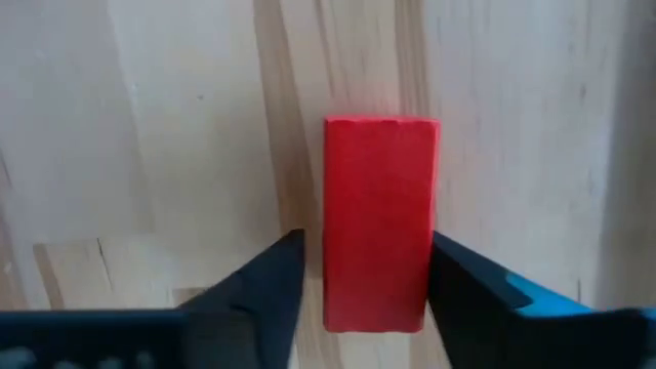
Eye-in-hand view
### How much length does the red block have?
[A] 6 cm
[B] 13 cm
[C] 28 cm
A

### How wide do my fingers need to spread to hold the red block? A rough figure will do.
3 cm

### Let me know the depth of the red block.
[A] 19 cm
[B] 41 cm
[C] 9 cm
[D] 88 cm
C

